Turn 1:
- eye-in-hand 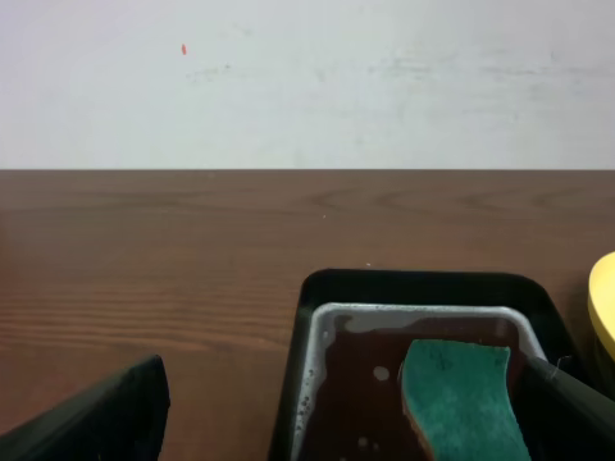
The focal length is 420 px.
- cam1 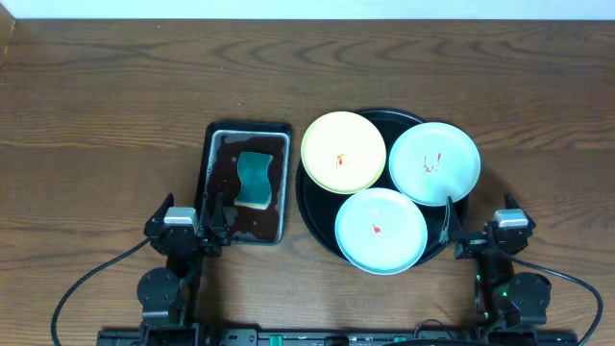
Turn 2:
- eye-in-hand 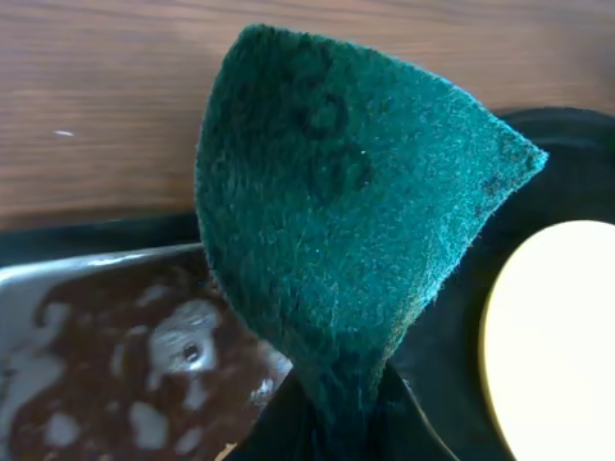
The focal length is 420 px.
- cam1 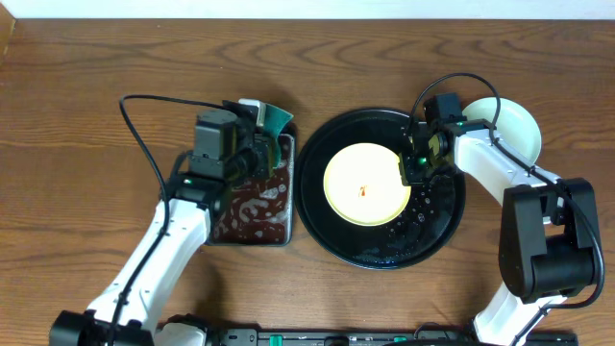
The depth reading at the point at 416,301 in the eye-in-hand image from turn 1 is 338 mm.
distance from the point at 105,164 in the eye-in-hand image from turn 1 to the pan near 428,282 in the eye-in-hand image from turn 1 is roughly 518 mm
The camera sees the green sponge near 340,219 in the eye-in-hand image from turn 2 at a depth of 78 mm.
